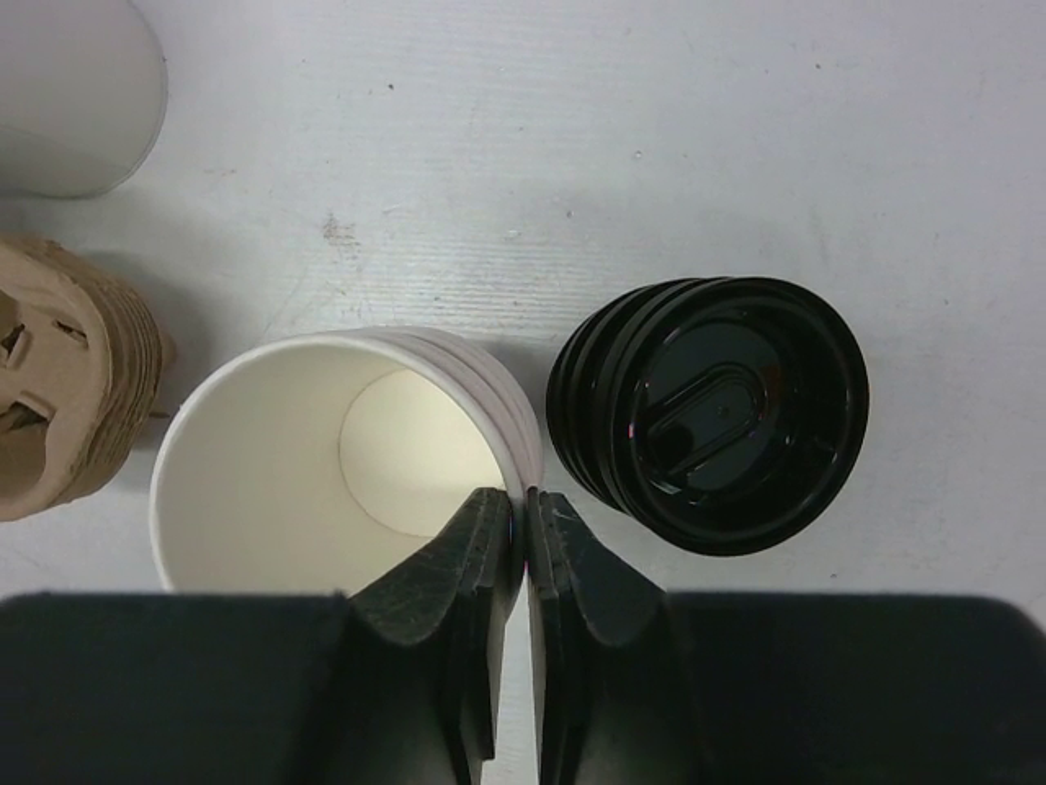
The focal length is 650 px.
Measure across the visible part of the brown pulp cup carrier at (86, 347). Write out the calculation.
Physical size ≈ 9.6 cm
Edges: (86, 264), (86, 494)
Size in the image = 494 - 264 = 230 px
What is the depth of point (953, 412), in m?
0.28
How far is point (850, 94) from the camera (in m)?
0.27
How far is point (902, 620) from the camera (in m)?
0.03
